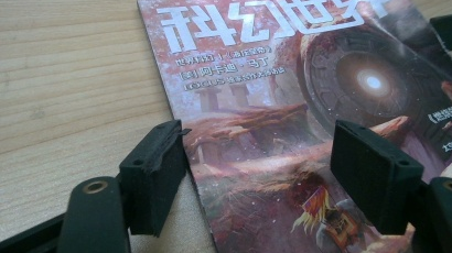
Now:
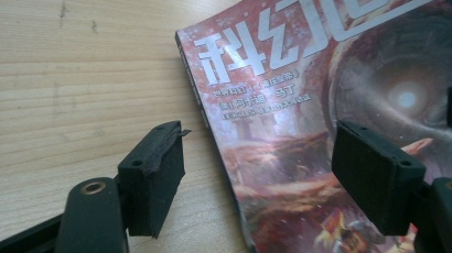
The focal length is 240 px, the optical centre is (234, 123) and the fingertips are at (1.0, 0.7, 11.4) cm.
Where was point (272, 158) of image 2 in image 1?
[243, 131]
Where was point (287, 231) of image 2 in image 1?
[256, 215]
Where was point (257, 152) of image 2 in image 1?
[224, 124]
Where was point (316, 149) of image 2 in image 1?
[295, 121]
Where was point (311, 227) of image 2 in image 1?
[288, 208]
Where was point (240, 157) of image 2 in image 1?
[203, 132]
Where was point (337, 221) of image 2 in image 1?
[322, 201]
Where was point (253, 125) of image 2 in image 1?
[220, 95]
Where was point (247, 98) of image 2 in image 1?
[215, 66]
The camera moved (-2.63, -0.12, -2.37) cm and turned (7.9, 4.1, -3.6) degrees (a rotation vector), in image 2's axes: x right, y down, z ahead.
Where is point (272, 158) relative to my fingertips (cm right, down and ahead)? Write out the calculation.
In image 1: (243, 131)
Lens distortion: small
Corrected for the turn = (243, 131) rotated by (-7.9, -4.1, 3.6) degrees = (224, 165)
Parallax in x = 224 - 272 = -48 px
Pixels from centre = 224 - 234 = -10 px
Depth = (focal length * move right - pixels from centre * move ahead) / parallax = (240 * (-2.63) - (-10) * (-2.37)) / (-48) = (-631.2 - 23.7) / (-48) = -654.9 / (-48) = 13.6 cm
Right of the camera = (x - centre x) * depth / focal length = (272 - 234) * 13.6 / 240 = 2.2 cm
Down from the camera = (y - centre y) * depth / focal length = (158 - 123) * 13.6 / 240 = 2.0 cm
From the fingertips = (right, down, depth) - fingertips = (2.2, 2.0, 13.6) - (1.0, 0.7, 11.4) = (1.2, 1.3, 2.2) cm
Between the fingers? no
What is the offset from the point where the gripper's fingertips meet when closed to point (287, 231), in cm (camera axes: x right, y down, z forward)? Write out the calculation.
In image 1: (256, 215)
Lens distortion: small
Corrected for the turn = (256, 215) rotated by (-7.9, -4.1, 3.6) degrees = (232, 256)
Parallax in x = 232 - 287 = -55 px
Pixels from centre = 232 - 234 = -2 px
Depth = (focal length * move right - pixels from centre * move ahead) / parallax = (240 * (-2.63) - (-2) * (-2.37)) / (-55) = (-631.2 - 4.74) / (-55) = -635.94 / (-55) = 11.6 cm
Right of the camera = (x - centre x) * depth / focal length = (287 - 234) * 11.6 / 240 = 2.6 cm
Down from the camera = (y - centre y) * depth / focal length = (231 - 123) * 11.6 / 240 = 5.2 cm
From the fingertips = (right, down, depth) - fingertips = (2.6, 5.2, 11.6) - (1.0, 0.7, 11.4) = (1.6, 4.5, 0.2) cm
Between the fingers? no
